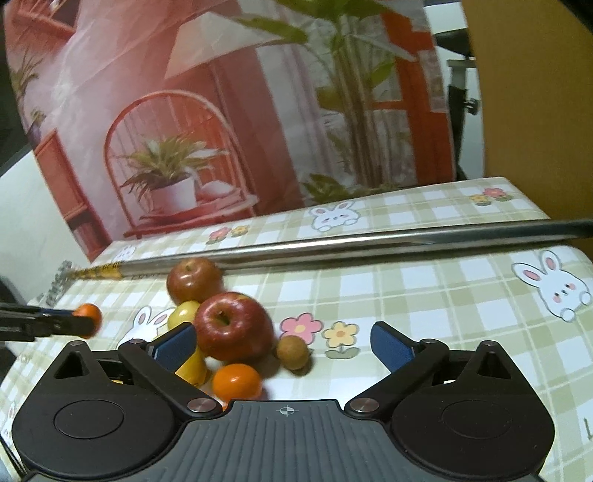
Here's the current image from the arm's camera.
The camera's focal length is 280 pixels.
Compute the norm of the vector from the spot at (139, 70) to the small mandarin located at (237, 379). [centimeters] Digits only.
70.9
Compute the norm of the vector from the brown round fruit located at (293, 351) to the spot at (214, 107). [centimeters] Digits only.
56.9
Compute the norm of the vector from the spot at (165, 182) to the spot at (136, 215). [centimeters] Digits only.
16.7
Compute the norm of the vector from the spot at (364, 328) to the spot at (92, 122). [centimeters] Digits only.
83.6
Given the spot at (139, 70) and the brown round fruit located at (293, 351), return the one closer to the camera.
brown round fruit located at (293, 351)
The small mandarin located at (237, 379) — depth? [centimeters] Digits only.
19.1
